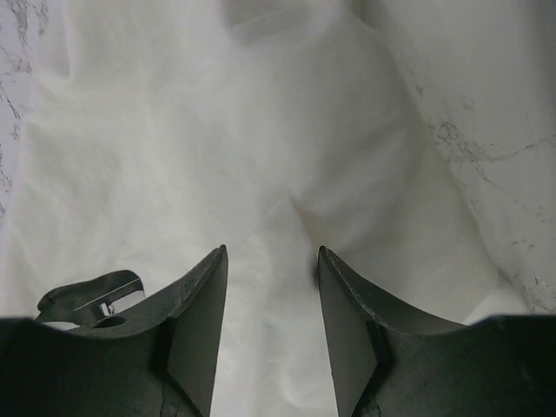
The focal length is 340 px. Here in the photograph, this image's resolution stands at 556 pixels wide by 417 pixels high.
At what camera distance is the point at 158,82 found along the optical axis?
18.1 centimetres

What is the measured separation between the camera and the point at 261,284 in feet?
0.602

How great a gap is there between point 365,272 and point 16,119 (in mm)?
232

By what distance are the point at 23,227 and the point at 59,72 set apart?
10.7cm

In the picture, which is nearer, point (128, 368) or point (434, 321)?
point (128, 368)

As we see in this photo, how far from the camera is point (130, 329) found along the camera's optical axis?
0.216ft

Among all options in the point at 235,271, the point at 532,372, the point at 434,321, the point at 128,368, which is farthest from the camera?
the point at 235,271

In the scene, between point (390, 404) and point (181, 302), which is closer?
point (390, 404)

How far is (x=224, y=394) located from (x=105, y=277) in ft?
0.339

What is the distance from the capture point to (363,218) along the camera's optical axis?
0.518ft

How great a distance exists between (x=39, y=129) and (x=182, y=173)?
104mm

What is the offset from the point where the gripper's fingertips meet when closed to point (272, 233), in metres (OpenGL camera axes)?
(0.000, 0.009, -0.026)

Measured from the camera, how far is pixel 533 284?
0.483ft

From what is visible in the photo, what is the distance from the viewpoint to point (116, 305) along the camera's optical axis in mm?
216

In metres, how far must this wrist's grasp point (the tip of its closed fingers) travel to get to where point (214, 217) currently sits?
0.051

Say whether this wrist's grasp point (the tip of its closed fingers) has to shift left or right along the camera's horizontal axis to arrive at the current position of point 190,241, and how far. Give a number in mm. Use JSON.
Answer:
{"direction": "left", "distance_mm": 47}

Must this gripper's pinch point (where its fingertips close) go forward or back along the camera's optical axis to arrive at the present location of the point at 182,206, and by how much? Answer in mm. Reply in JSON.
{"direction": "forward", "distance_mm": 41}

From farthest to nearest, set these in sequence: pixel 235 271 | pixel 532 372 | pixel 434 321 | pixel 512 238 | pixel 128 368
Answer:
pixel 235 271
pixel 512 238
pixel 434 321
pixel 128 368
pixel 532 372

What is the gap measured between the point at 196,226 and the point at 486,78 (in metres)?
0.155

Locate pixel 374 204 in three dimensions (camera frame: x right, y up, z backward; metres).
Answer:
(0.045, 0.002, -0.156)

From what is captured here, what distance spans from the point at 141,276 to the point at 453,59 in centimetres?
20.0

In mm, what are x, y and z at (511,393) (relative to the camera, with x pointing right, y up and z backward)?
(23, -18, -33)

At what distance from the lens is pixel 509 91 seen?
5.41 inches

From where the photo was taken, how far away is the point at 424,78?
0.145m

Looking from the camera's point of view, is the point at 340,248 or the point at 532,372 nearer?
the point at 532,372

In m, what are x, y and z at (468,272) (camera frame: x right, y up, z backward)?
(0.086, -0.028, -0.151)

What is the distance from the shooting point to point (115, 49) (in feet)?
0.606
